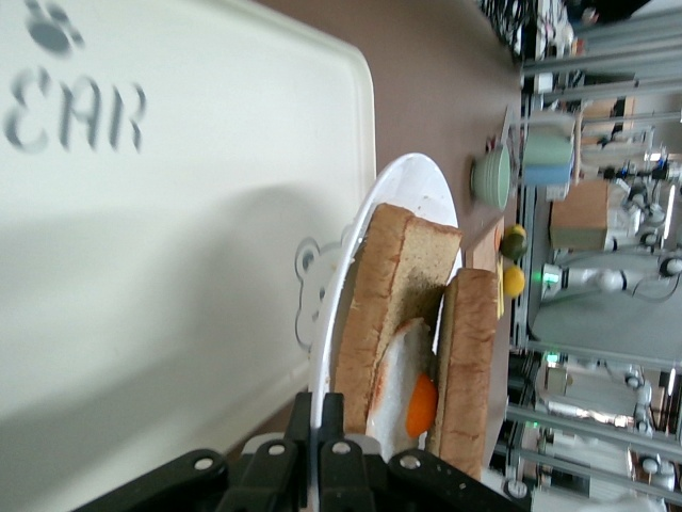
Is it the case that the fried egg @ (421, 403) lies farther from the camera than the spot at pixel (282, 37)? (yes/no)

No

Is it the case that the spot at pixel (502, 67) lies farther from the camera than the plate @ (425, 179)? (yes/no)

Yes

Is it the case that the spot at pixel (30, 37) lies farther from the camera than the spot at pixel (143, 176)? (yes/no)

No

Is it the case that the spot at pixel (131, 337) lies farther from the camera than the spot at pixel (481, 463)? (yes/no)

Yes

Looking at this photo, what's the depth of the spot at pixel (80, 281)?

0.185 metres

